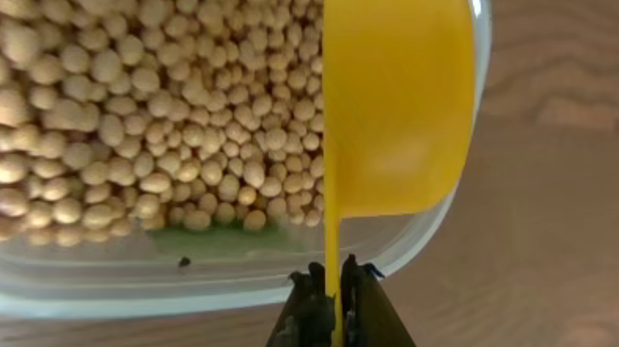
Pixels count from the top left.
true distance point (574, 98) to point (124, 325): 300 mm
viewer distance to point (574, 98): 333 mm
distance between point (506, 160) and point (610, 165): 128 mm
